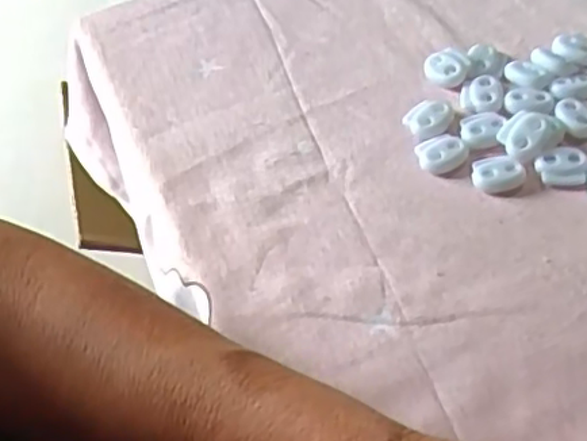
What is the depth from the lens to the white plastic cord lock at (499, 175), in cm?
31.7
